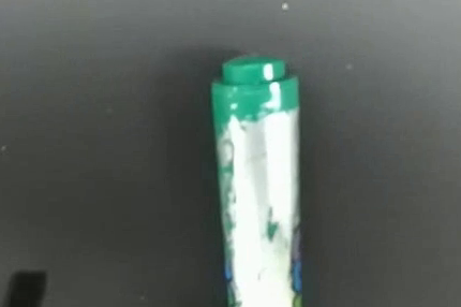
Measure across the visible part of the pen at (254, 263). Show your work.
Real span: about 1.8 cm
Edges: (225, 264), (300, 263)
Apparent span = sqrt((300 - 225)^2 + (264 - 263)^2) = 75 px
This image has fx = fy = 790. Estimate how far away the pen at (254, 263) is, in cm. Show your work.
Distance from the camera = focal length * real span / apparent span = 790 * 1.8 / 75 = 19.0 cm
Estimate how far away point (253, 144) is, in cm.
17.7
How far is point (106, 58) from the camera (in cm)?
19.0
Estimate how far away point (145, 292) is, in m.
0.208
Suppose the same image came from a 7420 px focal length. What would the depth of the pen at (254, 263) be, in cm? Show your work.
Distance from the camera = focal length * real span / apparent span = 7420 * 1.8 / 75 = 178.1 cm
